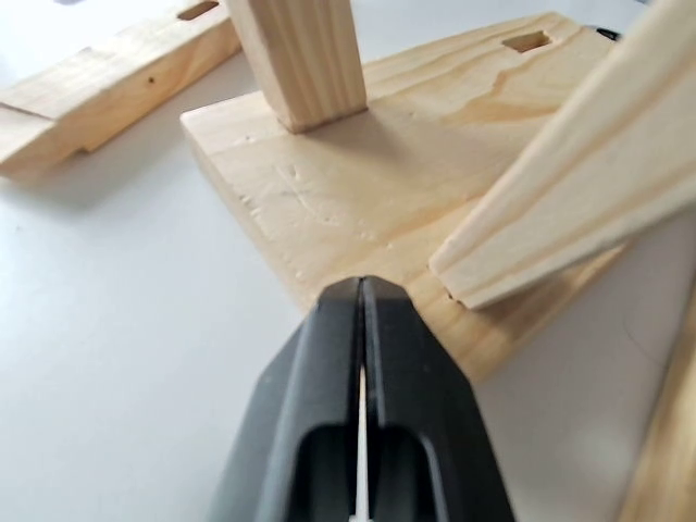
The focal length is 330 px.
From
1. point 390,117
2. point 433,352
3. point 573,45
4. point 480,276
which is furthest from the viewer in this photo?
point 573,45

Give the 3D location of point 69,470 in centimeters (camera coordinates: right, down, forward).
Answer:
(-7.5, 5.1, 8.6)

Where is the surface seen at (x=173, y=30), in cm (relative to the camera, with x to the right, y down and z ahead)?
(-9.2, -12.3, 16.6)

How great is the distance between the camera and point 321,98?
0.433 feet

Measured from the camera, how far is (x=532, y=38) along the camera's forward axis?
190 mm

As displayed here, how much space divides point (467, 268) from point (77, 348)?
0.396 feet

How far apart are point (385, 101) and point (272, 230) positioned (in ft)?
0.275

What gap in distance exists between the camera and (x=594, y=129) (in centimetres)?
5.3

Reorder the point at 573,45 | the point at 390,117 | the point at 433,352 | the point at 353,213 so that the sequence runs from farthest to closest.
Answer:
the point at 573,45, the point at 390,117, the point at 353,213, the point at 433,352

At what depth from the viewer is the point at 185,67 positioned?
167 mm

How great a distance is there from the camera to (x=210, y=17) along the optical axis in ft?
0.573

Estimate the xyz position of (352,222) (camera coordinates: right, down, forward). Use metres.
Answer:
(-0.001, -0.019, 0.116)

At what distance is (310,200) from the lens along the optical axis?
4.72 inches

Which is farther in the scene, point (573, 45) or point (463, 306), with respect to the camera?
point (573, 45)

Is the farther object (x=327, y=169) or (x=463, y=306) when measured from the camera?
(x=327, y=169)

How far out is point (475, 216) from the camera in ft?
0.261

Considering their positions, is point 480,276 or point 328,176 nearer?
point 480,276

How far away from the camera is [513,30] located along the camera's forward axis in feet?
0.617

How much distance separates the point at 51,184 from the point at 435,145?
15.8 centimetres

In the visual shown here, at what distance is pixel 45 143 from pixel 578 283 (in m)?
0.207

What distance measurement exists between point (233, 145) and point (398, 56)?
99 mm

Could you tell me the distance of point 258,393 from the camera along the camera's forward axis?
6.2 cm

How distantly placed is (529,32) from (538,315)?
17.9 cm
